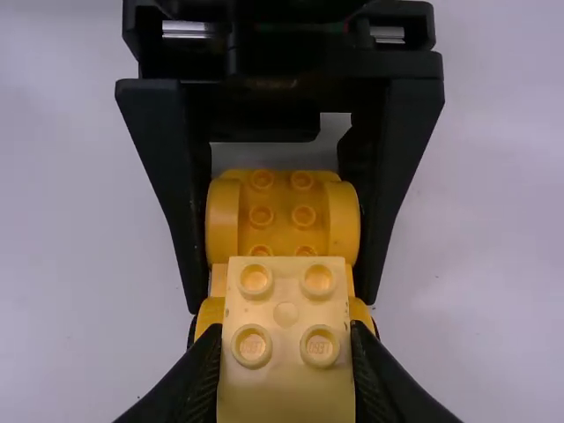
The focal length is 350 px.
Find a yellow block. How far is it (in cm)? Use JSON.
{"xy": [286, 365], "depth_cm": 8.5}
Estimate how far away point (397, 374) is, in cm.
6.4
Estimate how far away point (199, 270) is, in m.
0.12
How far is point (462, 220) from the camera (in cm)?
15.9
